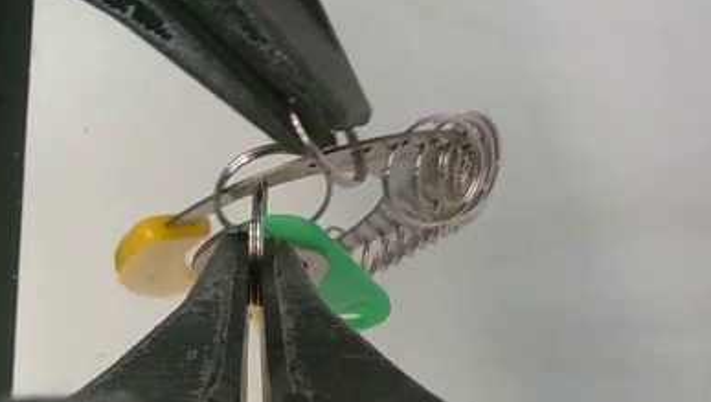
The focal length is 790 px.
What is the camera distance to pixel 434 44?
0.464 m

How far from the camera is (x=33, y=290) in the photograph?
36.9 centimetres

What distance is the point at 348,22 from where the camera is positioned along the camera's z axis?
0.459 meters

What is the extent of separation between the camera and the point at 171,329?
3.82 inches

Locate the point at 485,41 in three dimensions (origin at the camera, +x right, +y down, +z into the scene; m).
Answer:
(0.075, -0.094, 0.472)

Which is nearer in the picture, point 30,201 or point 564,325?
point 30,201

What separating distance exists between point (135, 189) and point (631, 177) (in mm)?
270

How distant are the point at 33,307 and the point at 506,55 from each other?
0.970 feet

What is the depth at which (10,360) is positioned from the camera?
1.177 feet

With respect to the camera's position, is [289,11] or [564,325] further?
[564,325]

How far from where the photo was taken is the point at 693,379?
16.46 inches

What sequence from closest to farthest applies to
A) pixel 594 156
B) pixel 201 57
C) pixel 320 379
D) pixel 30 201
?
1. pixel 320 379
2. pixel 201 57
3. pixel 30 201
4. pixel 594 156

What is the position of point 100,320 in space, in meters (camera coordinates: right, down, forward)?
(-0.123, 0.057, 0.370)

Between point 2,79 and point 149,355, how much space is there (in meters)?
0.374

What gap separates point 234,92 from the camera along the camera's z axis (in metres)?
0.124

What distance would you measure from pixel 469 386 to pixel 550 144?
14.5cm

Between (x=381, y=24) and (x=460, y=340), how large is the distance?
18.6 cm

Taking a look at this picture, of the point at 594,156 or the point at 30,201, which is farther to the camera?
the point at 594,156

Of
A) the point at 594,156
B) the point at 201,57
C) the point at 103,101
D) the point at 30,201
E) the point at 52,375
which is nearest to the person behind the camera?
the point at 201,57

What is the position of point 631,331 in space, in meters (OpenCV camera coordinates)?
(0.138, 0.066, 0.421)

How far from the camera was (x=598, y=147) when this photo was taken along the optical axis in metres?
0.459

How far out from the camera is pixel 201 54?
119mm
